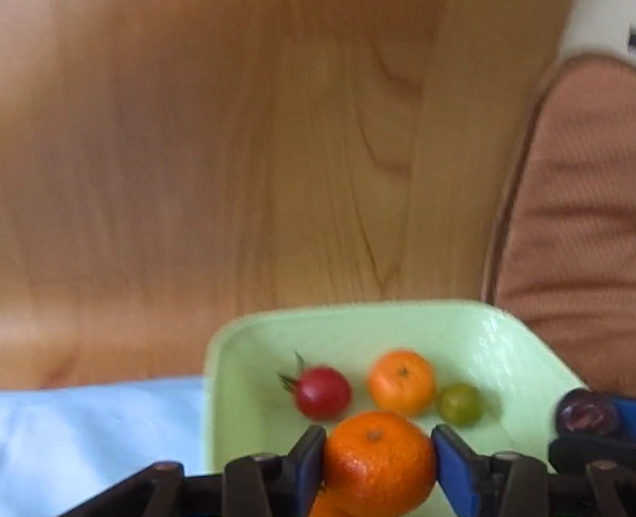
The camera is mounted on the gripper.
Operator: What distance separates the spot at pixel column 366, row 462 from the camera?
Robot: Depth: 12.0cm.
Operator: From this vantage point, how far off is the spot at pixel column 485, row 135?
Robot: About 27.3cm from the camera.
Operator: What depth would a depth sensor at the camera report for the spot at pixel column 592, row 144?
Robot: About 26.9cm.
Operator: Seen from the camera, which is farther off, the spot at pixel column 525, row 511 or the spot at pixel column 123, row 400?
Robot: Farther: the spot at pixel column 123, row 400
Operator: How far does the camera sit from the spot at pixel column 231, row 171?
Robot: It's roughly 26.1cm from the lens.
